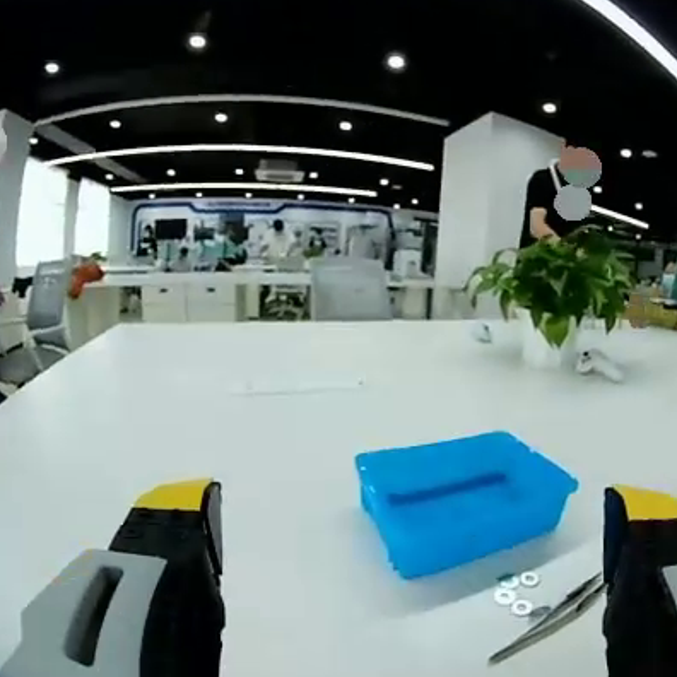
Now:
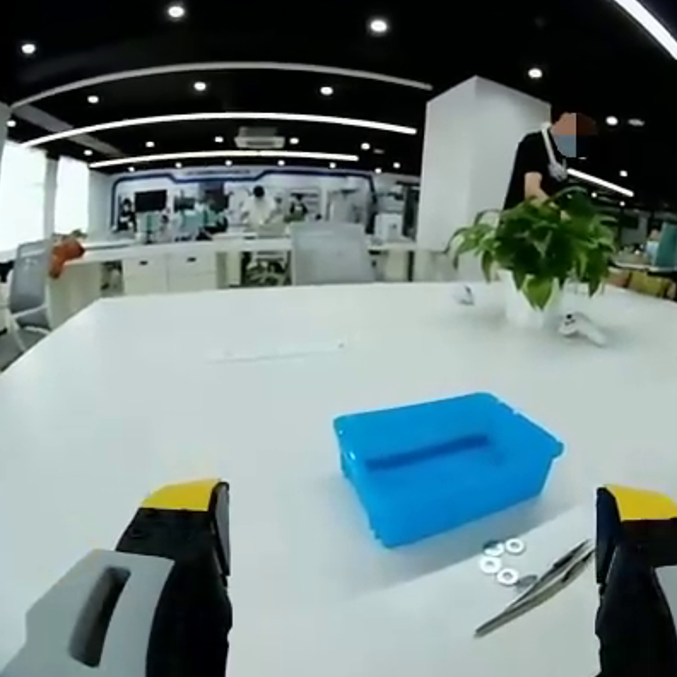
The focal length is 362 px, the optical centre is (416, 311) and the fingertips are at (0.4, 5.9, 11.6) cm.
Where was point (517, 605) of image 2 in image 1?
[530, 634]
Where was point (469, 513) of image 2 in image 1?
[486, 548]
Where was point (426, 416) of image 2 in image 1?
[446, 454]
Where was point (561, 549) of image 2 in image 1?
[575, 581]
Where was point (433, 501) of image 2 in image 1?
[451, 536]
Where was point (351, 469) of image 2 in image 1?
[371, 503]
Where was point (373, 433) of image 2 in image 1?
[394, 469]
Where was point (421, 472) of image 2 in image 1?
[440, 508]
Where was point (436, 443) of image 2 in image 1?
[456, 480]
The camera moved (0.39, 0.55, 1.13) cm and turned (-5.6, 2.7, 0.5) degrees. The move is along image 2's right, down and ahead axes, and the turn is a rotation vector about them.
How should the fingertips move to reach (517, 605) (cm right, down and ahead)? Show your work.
Match in image 1: (530, 634)
Lens distortion: too large to triangulate
Depth ≈ 17.0 cm
Right of the camera ≈ 6.5 cm
Down from the camera ≈ 19.0 cm
From the fingertips = (right, down, depth) - fingertips = (6.5, 19.0, 17.0) - (0.4, 5.9, 11.6) = (6.1, 13.1, 5.4) cm
Would closing now pinch that exact spot? no
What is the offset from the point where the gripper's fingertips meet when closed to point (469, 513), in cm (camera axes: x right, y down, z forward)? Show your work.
Match in image 1: (486, 548)
Lens distortion: too large to triangulate
Depth ≈ 24.5 cm
Right of the camera ≈ 4.1 cm
Down from the camera ≈ 15.5 cm
From the fingertips = (right, down, depth) - fingertips = (4.1, 15.5, 24.5) - (0.4, 5.9, 11.6) = (3.7, 9.6, 12.9) cm
Would closing now pinch that exact spot? no
